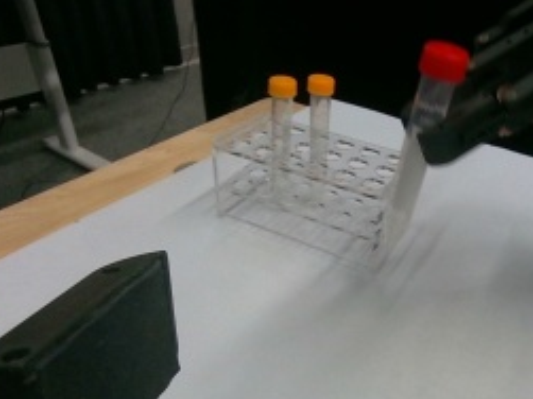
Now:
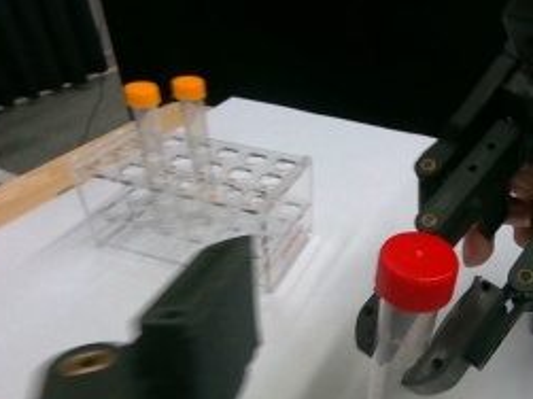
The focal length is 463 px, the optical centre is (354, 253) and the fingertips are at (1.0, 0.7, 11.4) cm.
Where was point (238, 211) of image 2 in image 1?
[358, 195]
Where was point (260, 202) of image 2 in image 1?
[379, 189]
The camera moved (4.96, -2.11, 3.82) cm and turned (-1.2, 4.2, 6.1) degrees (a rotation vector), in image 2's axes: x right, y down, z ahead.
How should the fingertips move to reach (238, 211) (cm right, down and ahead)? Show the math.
Same point in image 1: (358, 195)
Lens distortion: small
Without the rotation = (358, 195) rotated by (1.2, -4.2, -6.1) degrees = (317, 187)
Parallax in x = 317 - 238 = 79 px
Pixels from centre = 317 - 354 = -37 px
Depth = (focal length · move right - pixels from centre · move ahead) / parallax = (463 · 4.96 - (-37) · 3.82) / 79 = (2296.48 - (-141.34)) / 79 = 2437.82 / 79 = 30.9 cm
Right of the camera = (x - centre x) · depth / focal length = (238 - 354) · 30.9 / 463 = -7.7 cm
Down from the camera = (y - centre y) · depth / focal length = (211 - 253) · 30.9 / 463 = -2.8 cm
Offset = (right, down, depth) - fingertips = (-7.7, -2.8, 30.9) - (1.0, 0.7, 11.4) = (-8.7, -3.5, 19.5) cm
Between the fingers? no
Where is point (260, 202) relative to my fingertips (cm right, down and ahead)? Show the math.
Same point in image 1: (379, 189)
Lens distortion: small
Without the rotation = (379, 189) rotated by (1.2, -4.2, -6.1) degrees = (338, 179)
Parallax in x = 338 - 260 = 78 px
Pixels from centre = 338 - 354 = -16 px
Depth = (focal length · move right - pixels from centre · move ahead) / parallax = (463 · 4.96 - (-16) · 3.82) / 78 = (2296.48 - (-61.12)) / 78 = 2357.6 / 78 = 30.2 cm
Right of the camera = (x - centre x) · depth / focal length = (260 - 354) · 30.2 / 463 = -6.1 cm
Down from the camera = (y - centre y) · depth / focal length = (202 - 253) · 30.2 / 463 = -3.3 cm
Offset = (right, down, depth) - fingertips = (-6.1, -3.3, 30.2) - (1.0, 0.7, 11.4) = (-7.1, -4.0, 18.8) cm
Between the fingers? no
